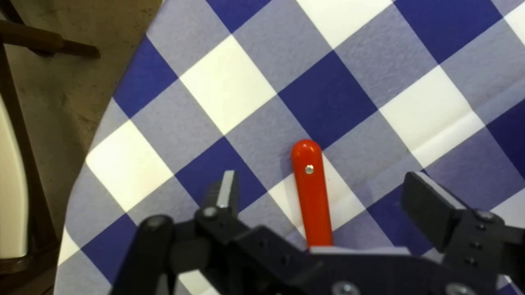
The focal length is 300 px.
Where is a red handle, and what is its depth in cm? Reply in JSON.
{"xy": [307, 155], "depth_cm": 16.8}
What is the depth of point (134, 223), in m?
0.192
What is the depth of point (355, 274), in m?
0.078
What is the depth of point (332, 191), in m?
0.179
